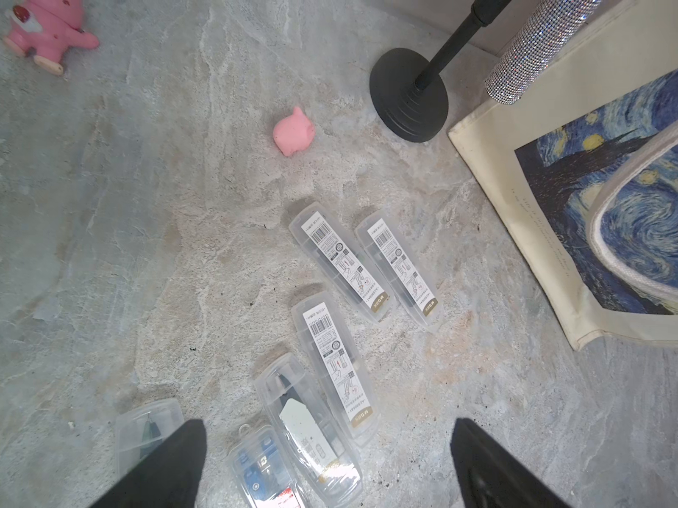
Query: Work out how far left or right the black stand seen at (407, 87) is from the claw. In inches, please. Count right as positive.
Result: +3.7
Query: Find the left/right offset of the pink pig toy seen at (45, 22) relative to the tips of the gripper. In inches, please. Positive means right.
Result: -8.4
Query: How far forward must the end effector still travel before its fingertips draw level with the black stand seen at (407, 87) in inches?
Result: 13.5
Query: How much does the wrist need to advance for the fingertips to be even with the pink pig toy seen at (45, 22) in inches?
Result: 8.1
